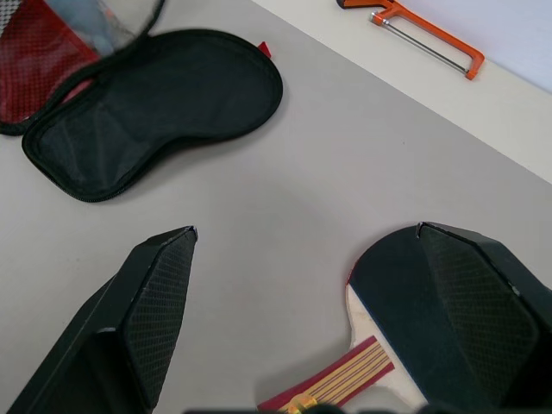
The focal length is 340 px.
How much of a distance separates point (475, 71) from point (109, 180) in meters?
0.475

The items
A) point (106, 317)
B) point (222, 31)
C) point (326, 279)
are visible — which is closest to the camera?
point (106, 317)

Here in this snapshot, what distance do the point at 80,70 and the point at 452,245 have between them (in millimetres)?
372

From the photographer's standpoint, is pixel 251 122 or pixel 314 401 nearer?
pixel 314 401

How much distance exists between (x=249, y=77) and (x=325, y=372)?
311mm

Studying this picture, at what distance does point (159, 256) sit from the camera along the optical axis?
7.7cm

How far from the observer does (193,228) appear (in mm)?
108

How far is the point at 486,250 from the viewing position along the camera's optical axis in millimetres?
76

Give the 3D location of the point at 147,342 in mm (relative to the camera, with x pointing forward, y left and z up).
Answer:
(69, 25, -28)

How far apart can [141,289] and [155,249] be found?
0.014 meters

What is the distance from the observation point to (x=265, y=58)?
39.9 cm

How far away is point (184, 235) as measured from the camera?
9.7 cm

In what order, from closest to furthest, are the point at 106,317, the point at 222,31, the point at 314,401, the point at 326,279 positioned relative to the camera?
the point at 106,317 → the point at 314,401 → the point at 326,279 → the point at 222,31

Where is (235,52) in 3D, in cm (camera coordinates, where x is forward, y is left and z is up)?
(40.2, 4.0, 17.8)

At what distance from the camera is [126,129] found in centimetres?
32.1

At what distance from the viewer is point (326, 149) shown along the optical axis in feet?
1.162

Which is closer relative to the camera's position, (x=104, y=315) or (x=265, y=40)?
(x=104, y=315)

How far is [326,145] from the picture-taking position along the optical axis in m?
0.357

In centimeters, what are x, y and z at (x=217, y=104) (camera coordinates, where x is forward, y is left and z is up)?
(36.6, 5.5, 10.6)

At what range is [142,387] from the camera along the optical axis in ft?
0.218

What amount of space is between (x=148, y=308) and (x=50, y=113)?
32.2cm

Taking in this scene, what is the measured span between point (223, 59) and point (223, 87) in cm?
4.2

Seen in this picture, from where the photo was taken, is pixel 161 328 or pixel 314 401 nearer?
pixel 161 328
